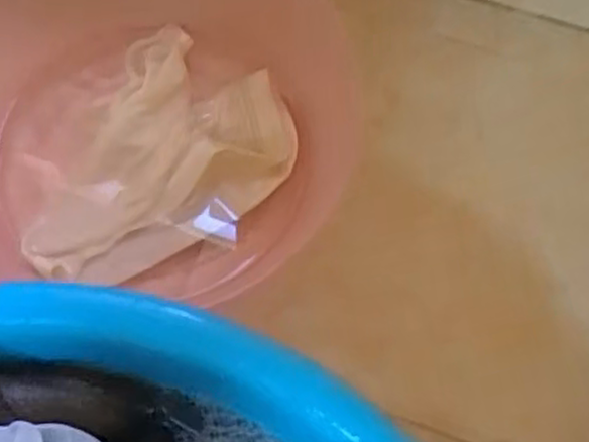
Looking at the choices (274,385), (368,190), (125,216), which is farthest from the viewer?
(368,190)

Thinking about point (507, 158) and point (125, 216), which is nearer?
point (125, 216)

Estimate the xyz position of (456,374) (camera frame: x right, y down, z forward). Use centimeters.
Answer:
(11.5, 11.0, 54.4)

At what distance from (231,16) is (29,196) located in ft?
0.67

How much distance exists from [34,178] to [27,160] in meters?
0.01

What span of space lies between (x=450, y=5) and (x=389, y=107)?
0.377 ft

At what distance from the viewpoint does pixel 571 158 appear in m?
0.58

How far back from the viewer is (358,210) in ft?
1.84

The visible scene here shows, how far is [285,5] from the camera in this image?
571 millimetres

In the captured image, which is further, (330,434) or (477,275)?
(477,275)

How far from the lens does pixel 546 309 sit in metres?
0.56

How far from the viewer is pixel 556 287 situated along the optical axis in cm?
55.9

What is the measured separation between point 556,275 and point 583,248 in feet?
0.09

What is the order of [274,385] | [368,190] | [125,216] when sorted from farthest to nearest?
1. [368,190]
2. [125,216]
3. [274,385]

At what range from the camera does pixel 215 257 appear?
1.741ft

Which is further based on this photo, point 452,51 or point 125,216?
point 452,51

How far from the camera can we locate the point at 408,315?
0.56m

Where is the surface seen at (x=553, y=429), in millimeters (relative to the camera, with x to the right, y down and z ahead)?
(176, 142, 525)

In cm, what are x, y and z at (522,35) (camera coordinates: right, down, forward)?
(18.7, -15.3, 62.4)

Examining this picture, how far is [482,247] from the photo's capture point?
567 millimetres

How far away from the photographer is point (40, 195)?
0.51m

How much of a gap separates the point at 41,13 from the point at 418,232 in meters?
0.33

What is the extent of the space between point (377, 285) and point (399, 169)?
9.1cm
